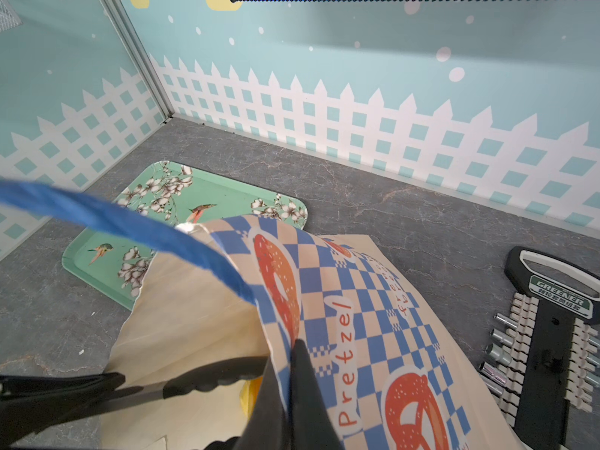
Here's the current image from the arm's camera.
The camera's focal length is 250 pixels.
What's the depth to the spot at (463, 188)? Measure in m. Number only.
0.536
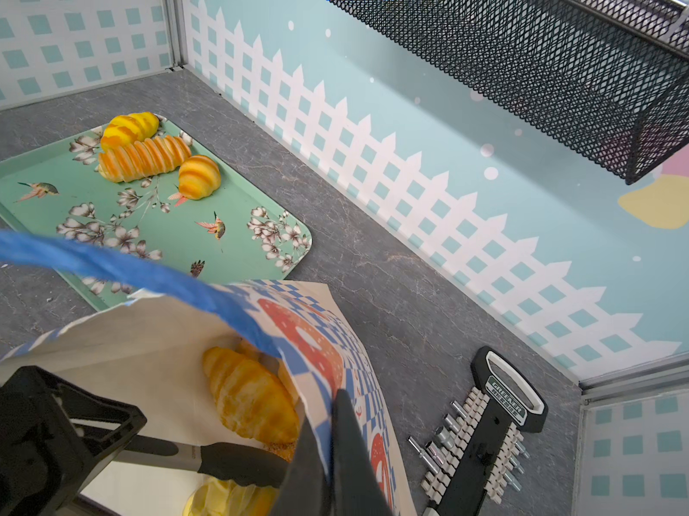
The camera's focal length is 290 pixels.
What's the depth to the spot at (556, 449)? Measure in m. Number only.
0.483
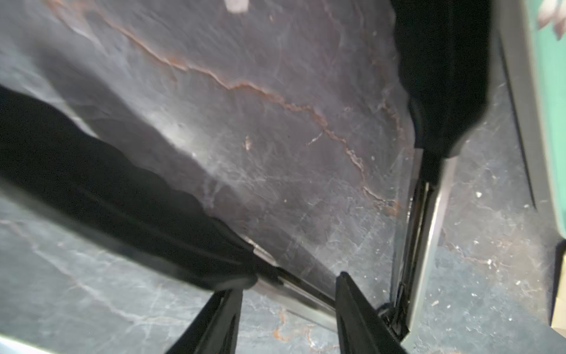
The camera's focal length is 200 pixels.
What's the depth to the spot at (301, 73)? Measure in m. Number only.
0.080
